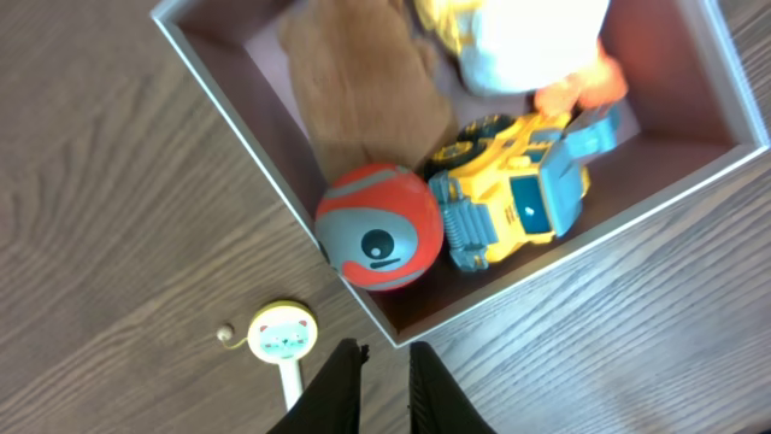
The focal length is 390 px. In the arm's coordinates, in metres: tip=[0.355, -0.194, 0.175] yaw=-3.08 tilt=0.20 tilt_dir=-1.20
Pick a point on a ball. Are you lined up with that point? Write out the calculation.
Ball: pixel (380, 229)
Where the gripper would land: (394, 256)
Offset right in the picture: about -0.006 m
Offset up in the picture: about 0.010 m
Picture right, in the arm's axes = (cos(yaw), sin(yaw)) = (cos(-3.08), sin(-3.08)) = (-0.998, -0.062)
Picture up, in the arm's axes = (-sin(yaw), cos(yaw)) = (0.062, -0.998)
Move = offset right * picture right + offset up * picture up = -0.006 * (-0.998, -0.062) + 0.010 * (0.062, -0.998) = (0.007, -0.010) m
Goal = tip + move = (0.355, -0.194) + (0.007, -0.010) = (0.362, -0.204) m
Distance to move = sqrt(0.007^2 + (-0.010)^2) = 0.012 m
Lined up (within 0.02 m)? 0.012 < 0.02, so yes
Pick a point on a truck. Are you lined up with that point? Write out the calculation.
Truck: pixel (512, 199)
Where the gripper would land: (394, 256)
Offset right in the picture: about 0.053 m
Offset up in the picture: about 0.018 m
Picture right, in the arm's axes = (cos(yaw), sin(yaw)) = (cos(-3.08), sin(-3.08)) = (-0.998, -0.062)
Picture up, in the arm's axes = (-sin(yaw), cos(yaw)) = (0.062, -0.998)
Move = offset right * picture right + offset up * picture up = 0.053 * (-0.998, -0.062) + 0.018 * (0.062, -0.998) = (-0.052, -0.021) m
Goal = tip + move = (0.355, -0.194) + (-0.052, -0.021) = (0.303, -0.215) m
Distance to move = sqrt((-0.052)^2 + (-0.021)^2) = 0.056 m
Lined up (within 0.02 m)? 0.056 >= 0.02, so no
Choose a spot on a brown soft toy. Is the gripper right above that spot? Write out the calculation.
Brown soft toy: pixel (363, 97)
Where the gripper would land: (394, 256)
Offset right in the picture: about -0.017 m
Offset up in the picture: about 0.063 m
Picture right, in the arm's axes = (cos(yaw), sin(yaw)) = (cos(-3.08), sin(-3.08)) = (-0.998, -0.062)
Picture up, in the arm's axes = (-sin(yaw), cos(yaw)) = (0.062, -0.998)
Move = offset right * picture right + offset up * picture up = -0.017 * (-0.998, -0.062) + 0.063 * (0.062, -0.998) = (0.021, -0.062) m
Goal = tip + move = (0.355, -0.194) + (0.021, -0.062) = (0.376, -0.256) m
Distance to move = sqrt(0.021^2 + (-0.062)^2) = 0.065 m
Lined up (within 0.02 m)? 0.065 >= 0.02, so no
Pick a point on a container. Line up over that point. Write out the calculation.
Container: pixel (230, 110)
Where the gripper would land: (394, 256)
Offset right in the picture: about -0.078 m
Offset up in the picture: about 0.056 m
Picture right, in the arm's axes = (cos(yaw), sin(yaw)) = (cos(-3.08), sin(-3.08)) = (-0.998, -0.062)
Picture up, in the arm's axes = (-sin(yaw), cos(yaw)) = (0.062, -0.998)
Move = offset right * picture right + offset up * picture up = -0.078 * (-0.998, -0.062) + 0.056 * (0.062, -0.998) = (0.081, -0.051) m
Goal = tip + move = (0.355, -0.194) + (0.081, -0.051) = (0.436, -0.245) m
Distance to move = sqrt(0.081^2 + (-0.051)^2) = 0.096 m
Lined up before moving (within 0.02 m)? 0.096 >= 0.02, so no
